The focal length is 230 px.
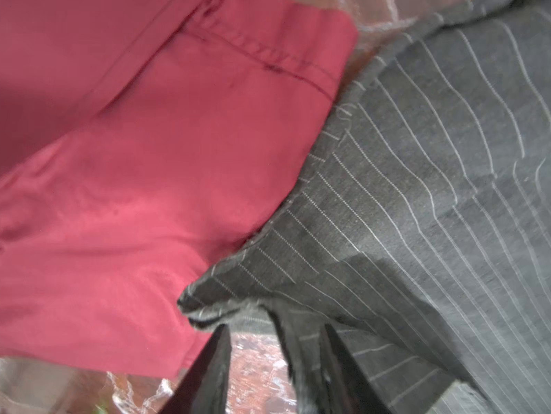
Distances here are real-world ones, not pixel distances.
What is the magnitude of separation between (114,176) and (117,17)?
5.5cm

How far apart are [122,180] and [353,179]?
0.108 m

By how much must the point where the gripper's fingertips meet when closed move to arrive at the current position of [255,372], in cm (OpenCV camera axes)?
(-1.7, 7.8, 10.0)

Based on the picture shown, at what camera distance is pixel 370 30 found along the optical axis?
116 millimetres

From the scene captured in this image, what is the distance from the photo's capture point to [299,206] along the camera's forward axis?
4.44 inches

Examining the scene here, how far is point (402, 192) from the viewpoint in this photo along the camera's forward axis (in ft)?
0.408

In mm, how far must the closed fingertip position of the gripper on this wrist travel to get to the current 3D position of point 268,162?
68

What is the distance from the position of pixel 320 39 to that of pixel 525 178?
0.141 metres

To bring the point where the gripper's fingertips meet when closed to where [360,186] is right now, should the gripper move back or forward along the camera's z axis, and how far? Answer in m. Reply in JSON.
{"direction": "forward", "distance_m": 0.027}

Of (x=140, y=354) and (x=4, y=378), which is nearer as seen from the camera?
(x=140, y=354)

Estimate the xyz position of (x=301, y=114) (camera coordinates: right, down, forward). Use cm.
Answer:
(1.0, -3.5, 9.2)

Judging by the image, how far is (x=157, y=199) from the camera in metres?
0.102

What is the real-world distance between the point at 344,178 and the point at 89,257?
13.4cm

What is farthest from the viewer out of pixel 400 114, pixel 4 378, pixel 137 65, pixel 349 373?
pixel 4 378

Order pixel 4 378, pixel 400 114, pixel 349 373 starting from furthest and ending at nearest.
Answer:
pixel 4 378 > pixel 400 114 > pixel 349 373

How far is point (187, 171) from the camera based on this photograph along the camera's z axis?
0.100m

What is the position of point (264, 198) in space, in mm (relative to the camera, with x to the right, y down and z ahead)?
(-5, -3, 100)

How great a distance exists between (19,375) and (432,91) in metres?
0.331

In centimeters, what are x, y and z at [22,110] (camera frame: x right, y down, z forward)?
(-9.0, -3.2, 8.2)

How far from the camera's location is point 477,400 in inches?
8.08

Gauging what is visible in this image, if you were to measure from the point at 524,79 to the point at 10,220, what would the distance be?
0.239 meters

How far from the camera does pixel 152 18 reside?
0.085 m

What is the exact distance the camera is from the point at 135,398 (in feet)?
0.651

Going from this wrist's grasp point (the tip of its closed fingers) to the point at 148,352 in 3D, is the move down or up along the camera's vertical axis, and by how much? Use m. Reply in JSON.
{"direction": "down", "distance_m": 0.038}

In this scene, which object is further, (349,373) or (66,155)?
(66,155)

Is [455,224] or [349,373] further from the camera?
[455,224]

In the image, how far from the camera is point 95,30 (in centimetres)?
7.9
